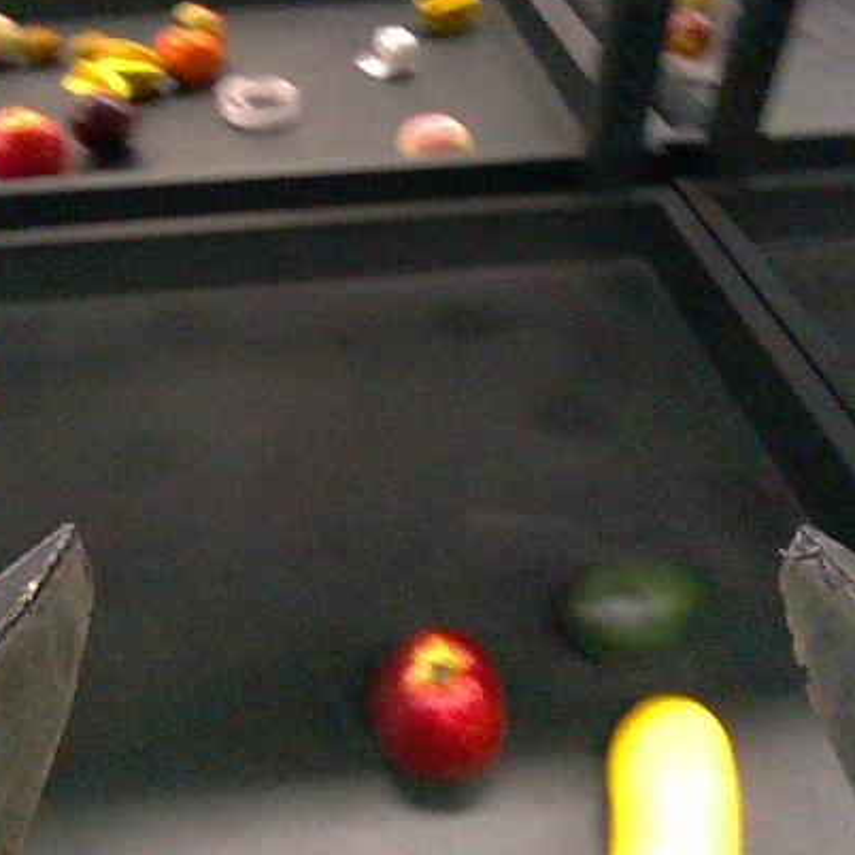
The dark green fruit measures 5.2 cm across.
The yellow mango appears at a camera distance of 42.7 cm.
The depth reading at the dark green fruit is 50.3 cm.
